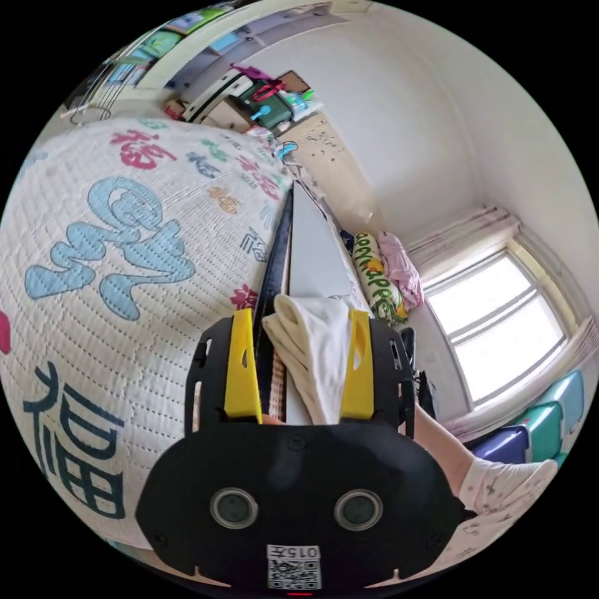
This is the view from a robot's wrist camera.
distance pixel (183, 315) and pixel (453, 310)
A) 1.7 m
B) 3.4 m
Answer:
B
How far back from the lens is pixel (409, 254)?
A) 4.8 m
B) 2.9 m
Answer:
B
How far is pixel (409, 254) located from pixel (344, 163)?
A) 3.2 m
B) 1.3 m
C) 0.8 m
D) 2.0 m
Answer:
D
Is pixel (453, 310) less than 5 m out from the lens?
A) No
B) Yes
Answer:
B
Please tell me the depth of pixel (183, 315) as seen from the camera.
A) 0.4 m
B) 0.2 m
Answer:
B
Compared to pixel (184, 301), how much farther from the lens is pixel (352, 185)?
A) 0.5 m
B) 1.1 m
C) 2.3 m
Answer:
C
